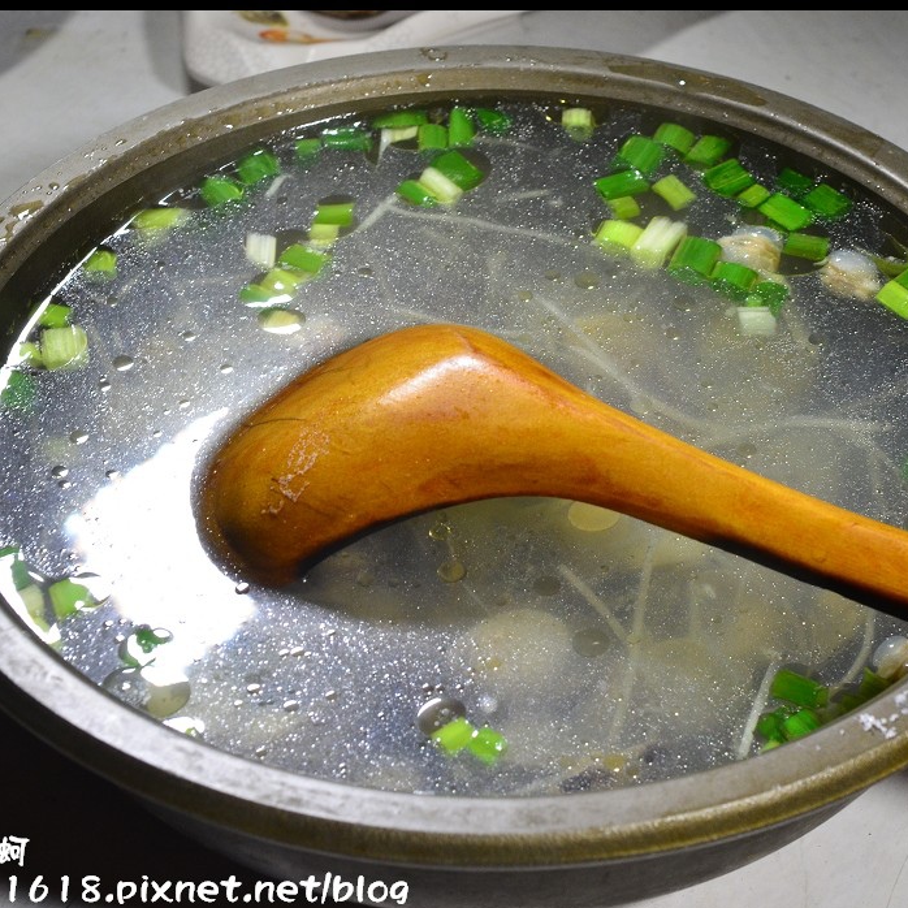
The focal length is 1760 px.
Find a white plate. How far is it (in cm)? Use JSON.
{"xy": [308, 37], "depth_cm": 56.8}
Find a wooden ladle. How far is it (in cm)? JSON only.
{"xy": [601, 458], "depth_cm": 35.6}
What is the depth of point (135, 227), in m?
0.411
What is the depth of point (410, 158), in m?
0.430
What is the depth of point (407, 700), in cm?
34.8
